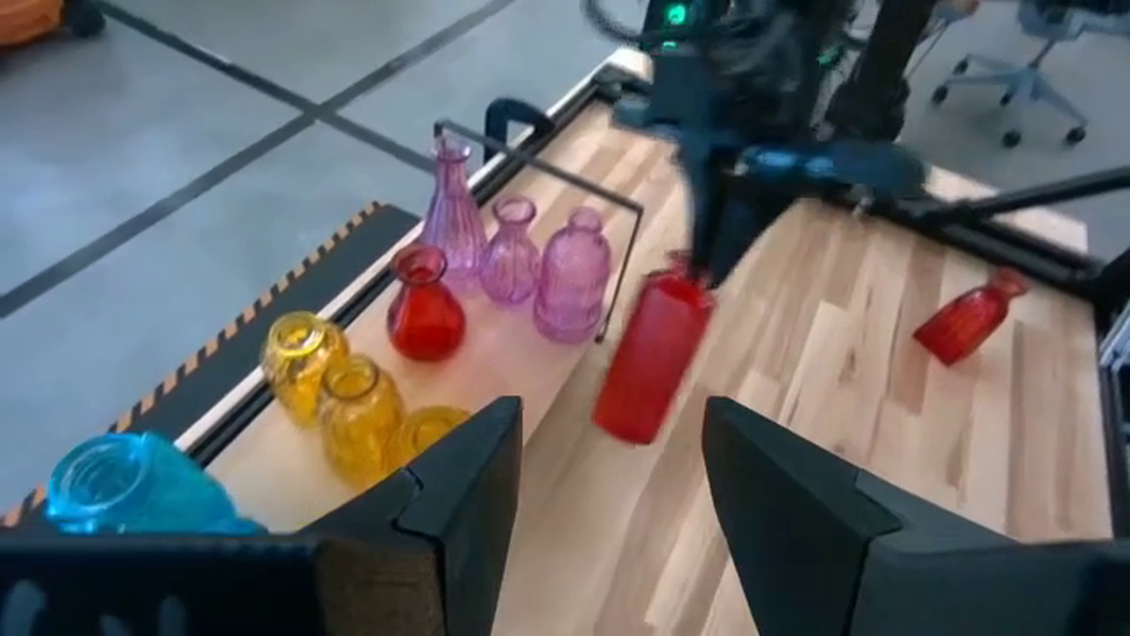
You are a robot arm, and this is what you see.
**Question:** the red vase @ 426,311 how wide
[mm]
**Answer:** 53

